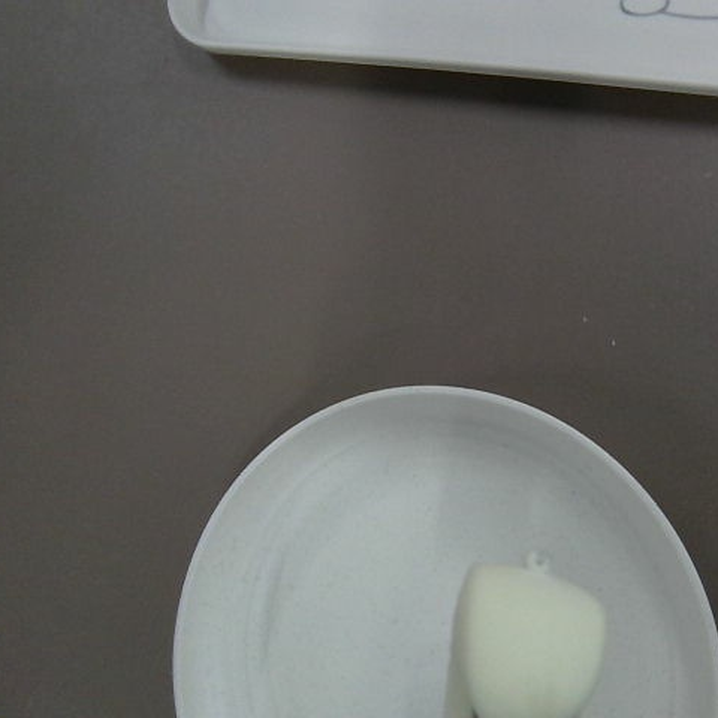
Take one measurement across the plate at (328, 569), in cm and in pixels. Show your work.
True size ≈ 17.8 cm
Edge pixels: (195, 551), (685, 551)
Apparent size = 685 - 195 = 490 px
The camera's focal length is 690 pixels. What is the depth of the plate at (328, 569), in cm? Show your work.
Depth = focal length · true size / apparent size = 690 · 17.8 / 490 = 25.1 cm
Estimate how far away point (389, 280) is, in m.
0.297
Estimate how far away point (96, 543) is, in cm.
31.4
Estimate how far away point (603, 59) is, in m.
0.286
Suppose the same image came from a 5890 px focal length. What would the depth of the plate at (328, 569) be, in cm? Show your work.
Depth = focal length · true size / apparent size = 5890 · 17.8 / 490 = 214.0 cm
